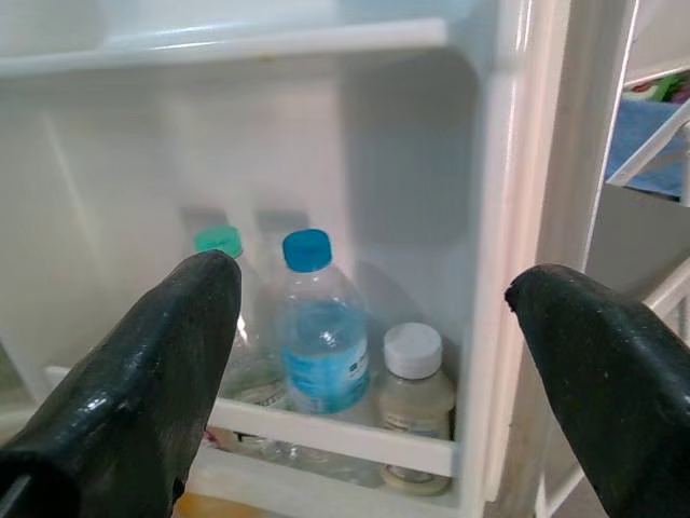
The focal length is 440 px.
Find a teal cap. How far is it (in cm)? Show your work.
Pixel: (221, 237)
Edges: (195, 241), (240, 241)
Apparent size = 240 - 195 = 45 px
Physical size ≈ 2.9 cm
Depth = focal length * physical size / apparent size = 440 * 2.9 / 45 = 28.4 cm
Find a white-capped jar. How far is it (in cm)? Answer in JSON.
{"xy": [417, 394], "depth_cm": 26.9}
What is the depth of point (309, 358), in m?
0.283
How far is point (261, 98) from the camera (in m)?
0.261
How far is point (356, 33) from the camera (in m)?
0.165
